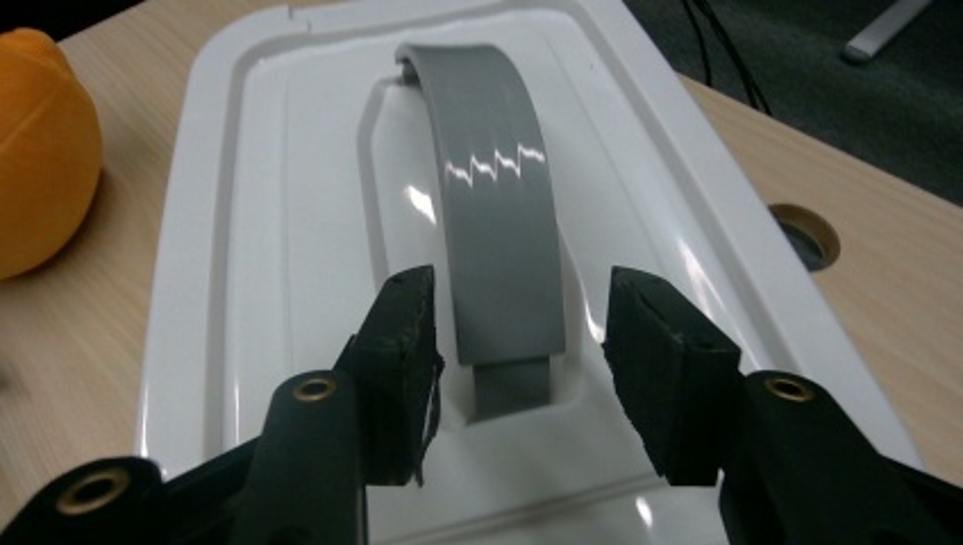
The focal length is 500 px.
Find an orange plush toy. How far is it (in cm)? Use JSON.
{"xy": [39, 146], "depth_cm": 26.1}
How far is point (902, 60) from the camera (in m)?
1.305
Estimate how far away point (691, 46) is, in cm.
137.0
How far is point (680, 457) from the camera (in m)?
0.077
